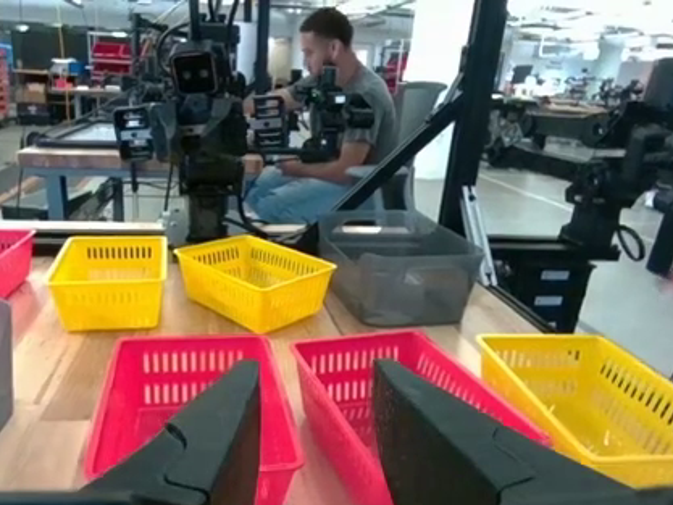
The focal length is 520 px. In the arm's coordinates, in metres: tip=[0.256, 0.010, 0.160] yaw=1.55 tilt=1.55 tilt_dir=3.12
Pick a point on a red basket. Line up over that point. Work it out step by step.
Red basket: at (165, 368)
Spot straight below the gripper: below the image
Error right in the image ≈ -0.087 m
Error up in the image ≈ 0.263 m
Image right, in the arm's axes = (cos(yaw), sin(yaw)) = (cos(1.55), sin(1.55)) = (0.021, 1.000)
Image up, in the arm's axes = (-sin(yaw), cos(yaw)) = (-1.000, 0.021)
Move = error right × image right + error up × image up = -0.087 × (0.021, 1.000) + 0.263 × (-1.000, 0.021) = (-0.265, -0.081) m
New position = tip + move = (0.256, 0.010) + (-0.265, -0.081) = (-0.009, -0.071) m
Length of the move = √((-0.265)² + (-0.081)²) = 0.277 m
Already lined up (within 0.02 m)? 0.277 ≥ 0.02, so no
